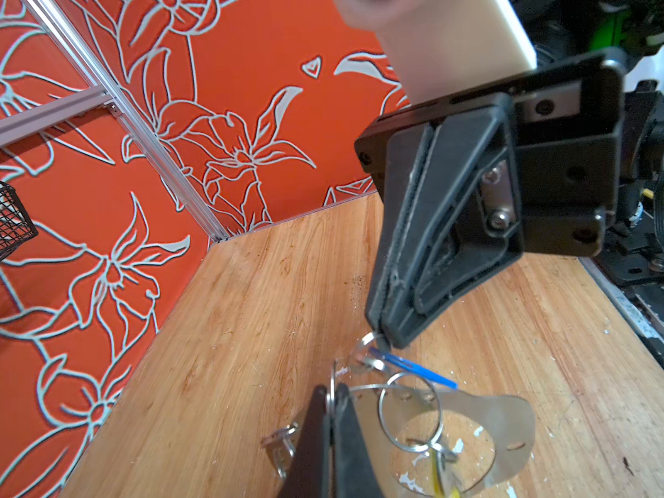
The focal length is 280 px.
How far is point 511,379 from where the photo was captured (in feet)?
0.900

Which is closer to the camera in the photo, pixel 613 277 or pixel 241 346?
pixel 613 277

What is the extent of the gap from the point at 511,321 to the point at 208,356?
1.458ft

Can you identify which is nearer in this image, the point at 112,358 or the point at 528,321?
the point at 528,321

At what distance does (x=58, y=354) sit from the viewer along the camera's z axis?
456mm

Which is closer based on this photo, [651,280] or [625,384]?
[625,384]

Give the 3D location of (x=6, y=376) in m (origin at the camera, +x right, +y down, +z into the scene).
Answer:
(-0.464, 0.169, 0.399)

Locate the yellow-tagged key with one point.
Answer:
(435, 474)

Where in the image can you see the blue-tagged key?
(411, 366)

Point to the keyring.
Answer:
(436, 412)

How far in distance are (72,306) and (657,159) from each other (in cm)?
79.8

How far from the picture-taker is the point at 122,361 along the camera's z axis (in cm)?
53.7

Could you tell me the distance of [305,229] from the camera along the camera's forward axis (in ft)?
2.065

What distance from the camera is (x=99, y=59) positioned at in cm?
57.5

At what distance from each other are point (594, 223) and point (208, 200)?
81.9cm

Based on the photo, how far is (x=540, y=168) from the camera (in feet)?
0.360

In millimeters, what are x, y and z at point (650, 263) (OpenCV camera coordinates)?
(325, 13, 288)

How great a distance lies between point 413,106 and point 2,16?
2.498 feet

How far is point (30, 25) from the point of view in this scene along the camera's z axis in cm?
50.0

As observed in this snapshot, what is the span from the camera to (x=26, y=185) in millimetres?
455
